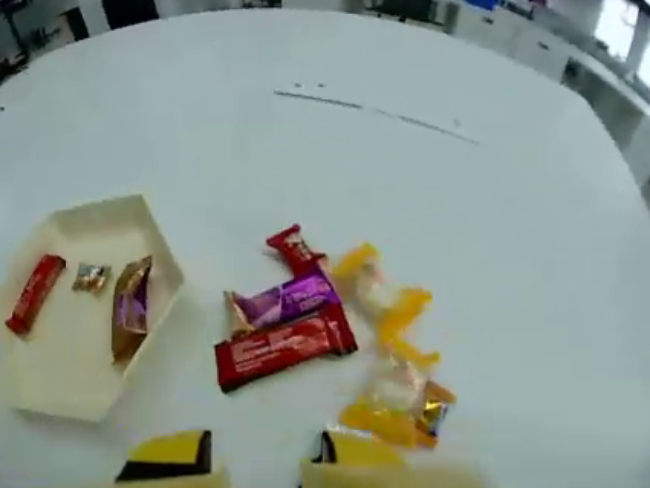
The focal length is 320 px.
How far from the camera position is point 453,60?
0.58 meters

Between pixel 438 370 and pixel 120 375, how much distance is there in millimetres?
231

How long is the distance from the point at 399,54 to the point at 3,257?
73.8 cm

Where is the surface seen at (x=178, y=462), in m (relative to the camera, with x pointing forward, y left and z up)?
(0.066, 0.038, -0.059)

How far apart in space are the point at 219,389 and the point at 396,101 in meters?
0.42

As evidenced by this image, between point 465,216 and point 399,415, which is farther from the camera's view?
point 465,216

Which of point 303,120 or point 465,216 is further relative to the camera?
point 303,120

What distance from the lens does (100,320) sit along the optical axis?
0.20 m

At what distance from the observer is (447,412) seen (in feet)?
0.62

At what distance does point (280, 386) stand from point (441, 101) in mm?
452

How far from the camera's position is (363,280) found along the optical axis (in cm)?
23.1

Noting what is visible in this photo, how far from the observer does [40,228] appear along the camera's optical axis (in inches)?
8.86

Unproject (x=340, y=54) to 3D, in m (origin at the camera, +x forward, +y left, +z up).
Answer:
(0.532, -0.044, 0.359)

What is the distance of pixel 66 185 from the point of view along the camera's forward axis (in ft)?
1.01

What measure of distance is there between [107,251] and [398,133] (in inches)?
13.48

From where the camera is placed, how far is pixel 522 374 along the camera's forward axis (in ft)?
0.68

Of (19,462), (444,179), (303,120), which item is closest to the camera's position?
(19,462)

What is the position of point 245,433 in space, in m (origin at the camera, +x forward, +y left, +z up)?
(0.173, 0.047, -0.120)

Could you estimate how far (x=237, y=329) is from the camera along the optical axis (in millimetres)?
205

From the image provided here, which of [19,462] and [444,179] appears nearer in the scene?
[19,462]

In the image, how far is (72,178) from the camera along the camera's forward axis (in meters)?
0.32

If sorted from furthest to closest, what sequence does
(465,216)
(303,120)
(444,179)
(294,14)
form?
(294,14), (303,120), (444,179), (465,216)

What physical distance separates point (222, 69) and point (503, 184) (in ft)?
1.53
